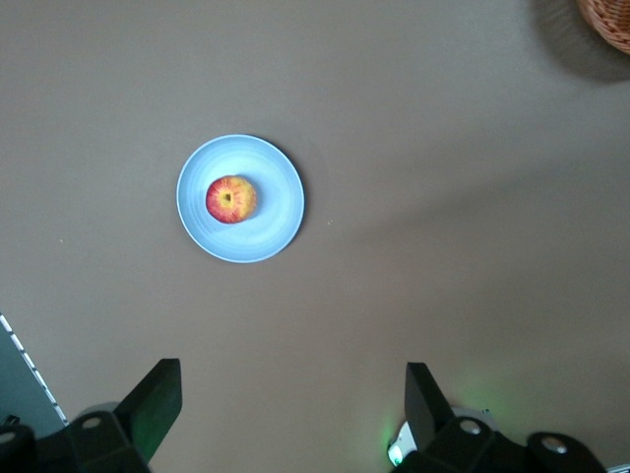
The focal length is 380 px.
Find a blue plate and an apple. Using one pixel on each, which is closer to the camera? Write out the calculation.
Blue plate: at (252, 240), depth ~ 62.1 cm
Apple: at (230, 197), depth ~ 55.7 cm
Compare the depths: 55.7 < 62.1
Answer: apple
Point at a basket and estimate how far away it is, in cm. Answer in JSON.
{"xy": [613, 24], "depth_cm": 48.5}
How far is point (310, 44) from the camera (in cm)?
55.8
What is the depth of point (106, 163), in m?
0.608
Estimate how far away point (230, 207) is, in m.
0.555
